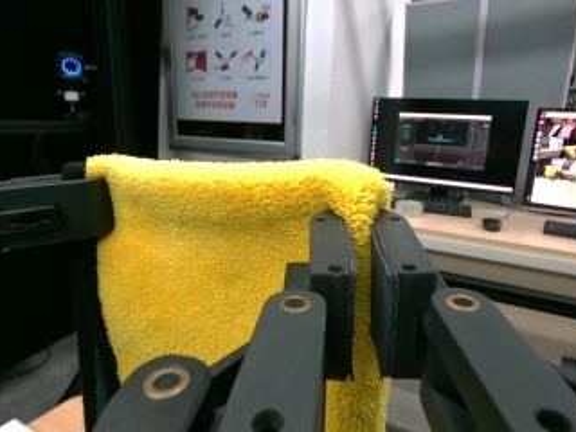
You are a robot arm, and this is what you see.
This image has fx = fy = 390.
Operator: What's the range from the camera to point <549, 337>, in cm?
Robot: Approximately 112.9 cm.
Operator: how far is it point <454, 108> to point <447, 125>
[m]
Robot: Somewhere around 0.067 m.
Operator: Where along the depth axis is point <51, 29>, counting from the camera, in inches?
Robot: The depth is 52.6 in.
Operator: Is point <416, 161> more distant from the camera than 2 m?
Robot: no
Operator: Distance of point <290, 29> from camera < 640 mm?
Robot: no
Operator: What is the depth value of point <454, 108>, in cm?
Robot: Looks like 150.4 cm.
